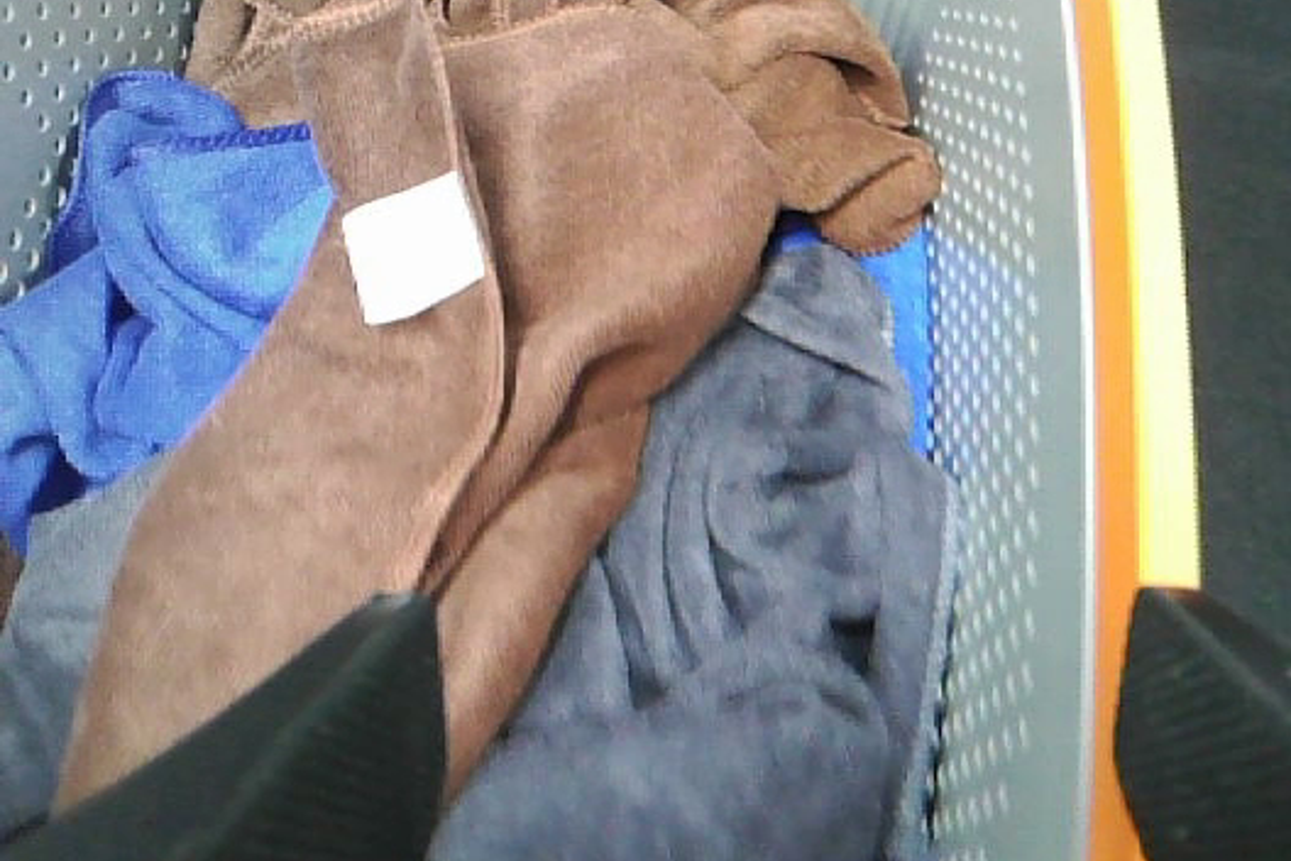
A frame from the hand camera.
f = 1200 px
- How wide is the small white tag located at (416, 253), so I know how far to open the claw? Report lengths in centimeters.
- 3.1 centimeters
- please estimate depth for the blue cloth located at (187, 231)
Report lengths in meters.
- 0.316 meters
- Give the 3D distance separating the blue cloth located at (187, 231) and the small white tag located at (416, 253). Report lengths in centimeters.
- 7.7 centimeters
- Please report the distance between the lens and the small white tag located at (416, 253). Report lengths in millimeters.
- 283 millimeters
